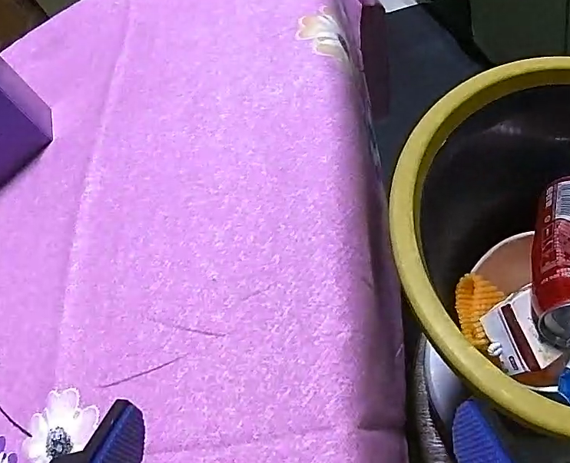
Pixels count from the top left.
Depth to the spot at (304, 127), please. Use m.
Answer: Approximately 0.223 meters.
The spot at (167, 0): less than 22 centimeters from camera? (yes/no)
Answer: no
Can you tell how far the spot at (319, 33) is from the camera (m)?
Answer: Close to 0.264 meters.
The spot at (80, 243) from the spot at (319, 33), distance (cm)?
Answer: Best guess: 18.0 centimeters.
